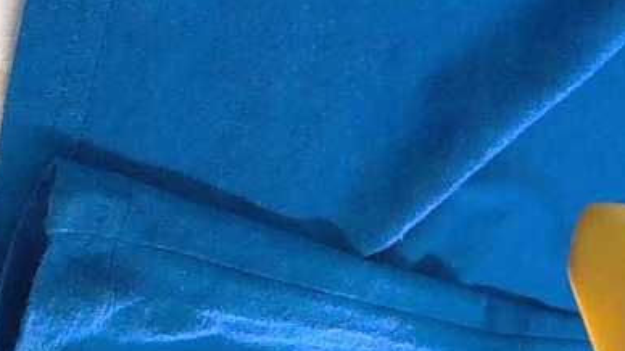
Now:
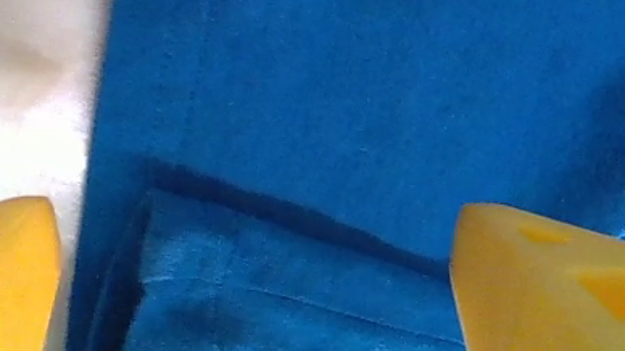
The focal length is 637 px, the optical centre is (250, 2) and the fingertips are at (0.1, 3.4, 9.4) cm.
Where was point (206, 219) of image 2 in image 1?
[103, 182]
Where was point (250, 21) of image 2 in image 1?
[144, 14]
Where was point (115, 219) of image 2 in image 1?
[21, 189]
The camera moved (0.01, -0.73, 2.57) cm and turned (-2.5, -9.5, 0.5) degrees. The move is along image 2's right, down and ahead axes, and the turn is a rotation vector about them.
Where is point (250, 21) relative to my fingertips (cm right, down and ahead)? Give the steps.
Match in image 1: (144, 14)
Lens distortion: small
With the camera's turn undone = (144, 14) rotated by (2.5, 9.5, -0.5) degrees = (251, -13)
Shift in y = -13 - 21 = -34 px
Pixels from centre = -13 - 2 = -15 px
Depth = (focal length · move down - pixels from centre · move ahead) / shift = (637 · (-0.73) - (-15) · 2.57) / (-34) = (-465.01 - (-38.55)) / (-34) = -426.46 / (-34) = 12.5 cm
Right of the camera = (x - centre x) · depth / focal length = (250 - 250) · 12.5 / 637 = 0.0 cm
Down from the camera = (y - centre y) · depth / focal length = (21 - 2) · 12.5 / 637 = 0.4 cm
From the fingertips = (right, down, depth) - fingertips = (0.0, 0.4, 12.5) - (0.1, 3.4, 9.4) = (-0.1, -3.0, 3.1) cm
Between the fingers? no
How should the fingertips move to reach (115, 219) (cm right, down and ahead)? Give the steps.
Match in image 1: (21, 189)
Lens distortion: small
With the camera's turn undone = (21, 189) rotated by (2.5, 9.5, -0.5) degrees = (138, 153)
Shift in y = 153 - 219 = -66 px
Pixels from centre = 153 - 2 = 151 px
Depth = (focal length · move down - pixels from centre · move ahead) / shift = (637 · (-0.73) - 151 · 2.57) / (-66) = (-465.01 - 388.07) / (-66) = -853.08 / (-66) = 12.9 cm
Right of the camera = (x - centre x) · depth / focal length = (115 - 250) · 12.9 / 637 = -2.7 cm
Down from the camera = (y - centre y) · depth / focal length = (219 - 2) · 12.9 / 637 = 4.4 cm
From the fingertips = (right, down, depth) - fingertips = (-2.7, 4.4, 12.9) - (0.1, 3.4, 9.4) = (-2.8, 1.0, 3.5) cm
Between the fingers? no
